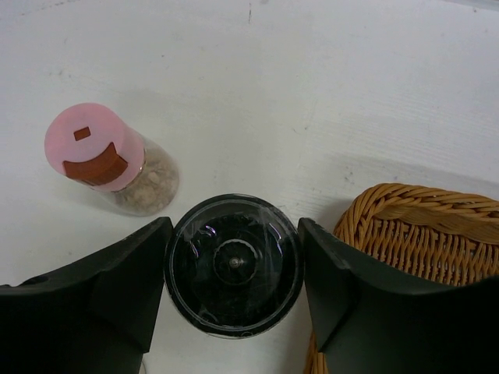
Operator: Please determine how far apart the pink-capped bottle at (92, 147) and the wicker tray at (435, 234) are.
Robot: 26.7 cm
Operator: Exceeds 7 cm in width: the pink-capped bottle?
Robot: no
